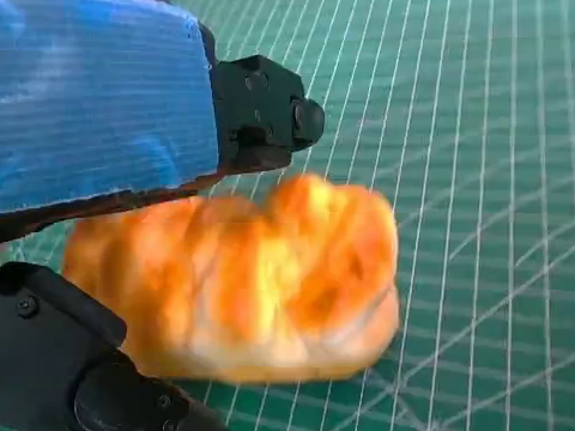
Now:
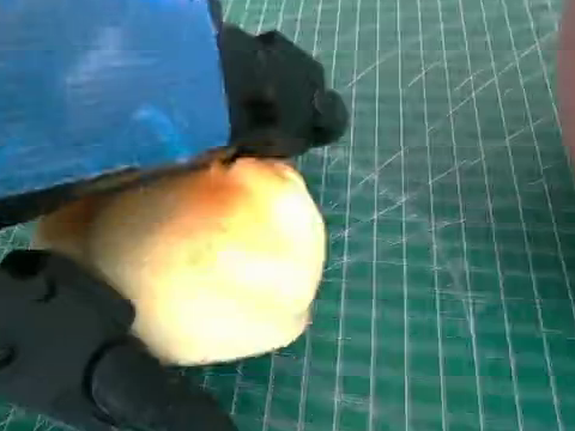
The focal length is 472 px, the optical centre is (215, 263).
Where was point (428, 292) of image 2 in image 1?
out of view
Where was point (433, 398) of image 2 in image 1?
out of view
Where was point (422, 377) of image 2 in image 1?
out of view
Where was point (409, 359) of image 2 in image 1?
out of view
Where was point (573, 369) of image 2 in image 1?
out of view
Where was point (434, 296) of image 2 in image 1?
out of view
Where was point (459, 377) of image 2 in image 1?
out of view
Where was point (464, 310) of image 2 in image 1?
out of view
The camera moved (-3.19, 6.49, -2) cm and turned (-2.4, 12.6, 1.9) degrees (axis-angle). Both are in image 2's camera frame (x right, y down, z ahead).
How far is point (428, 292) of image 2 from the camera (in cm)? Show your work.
In image 1: out of view, so can't triangulate
Depth by eye ≈ 14.6 cm
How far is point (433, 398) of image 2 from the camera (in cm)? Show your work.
In image 1: out of view, so can't triangulate
Depth by eye ≈ 12.9 cm
